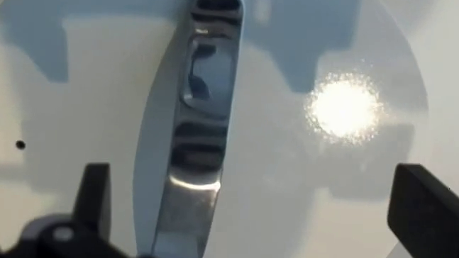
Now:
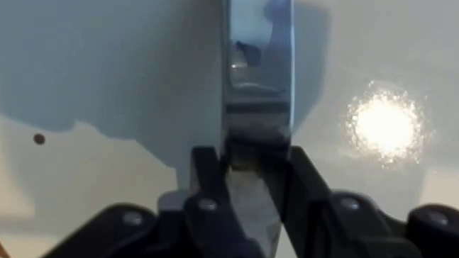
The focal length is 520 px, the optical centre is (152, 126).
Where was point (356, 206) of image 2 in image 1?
on the gripper
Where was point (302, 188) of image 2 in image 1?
on the gripper
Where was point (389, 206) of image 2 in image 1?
out of view
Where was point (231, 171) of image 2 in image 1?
moved
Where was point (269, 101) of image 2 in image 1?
moved
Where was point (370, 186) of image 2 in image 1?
out of view
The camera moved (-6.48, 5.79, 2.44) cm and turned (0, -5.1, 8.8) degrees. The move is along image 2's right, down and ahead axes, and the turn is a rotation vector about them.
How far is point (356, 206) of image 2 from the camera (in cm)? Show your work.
Same point in image 1: it moves with the camera, so can't triangulate
Estimated depth ≈ 12.6 cm
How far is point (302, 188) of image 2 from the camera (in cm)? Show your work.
Same point in image 1: it moves with the camera, so can't triangulate
Estimated depth ≈ 14.0 cm
